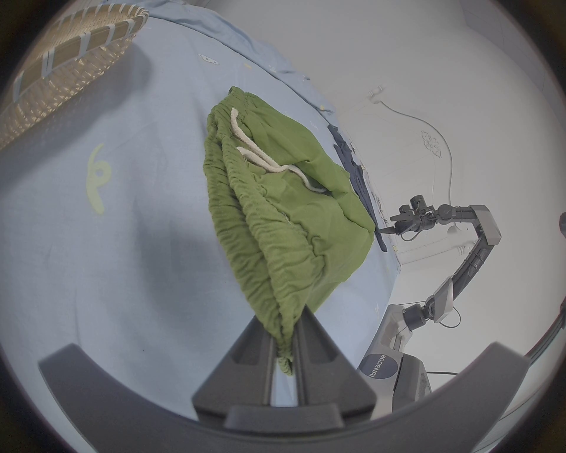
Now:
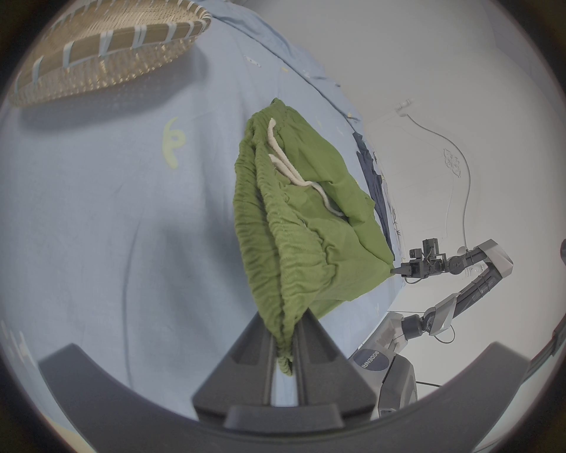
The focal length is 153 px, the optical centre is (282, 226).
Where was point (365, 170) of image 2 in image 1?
[345, 163]
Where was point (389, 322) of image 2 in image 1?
[390, 316]
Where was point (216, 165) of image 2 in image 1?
[155, 195]
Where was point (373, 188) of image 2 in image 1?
[355, 179]
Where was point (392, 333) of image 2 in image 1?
[396, 327]
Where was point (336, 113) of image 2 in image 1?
[308, 107]
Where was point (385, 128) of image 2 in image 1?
[359, 117]
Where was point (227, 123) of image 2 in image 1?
[169, 135]
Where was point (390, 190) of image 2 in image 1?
[371, 179]
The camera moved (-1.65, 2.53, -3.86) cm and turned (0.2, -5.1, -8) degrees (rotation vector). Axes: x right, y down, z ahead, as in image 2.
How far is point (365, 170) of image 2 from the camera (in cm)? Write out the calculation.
Same point in image 1: (345, 163)
Lens distortion: too large to triangulate
Depth by eye ≈ 61.6 cm
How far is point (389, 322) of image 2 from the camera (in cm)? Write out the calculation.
Same point in image 1: (390, 316)
Lens distortion: too large to triangulate
Depth by eye ≈ 39.9 cm
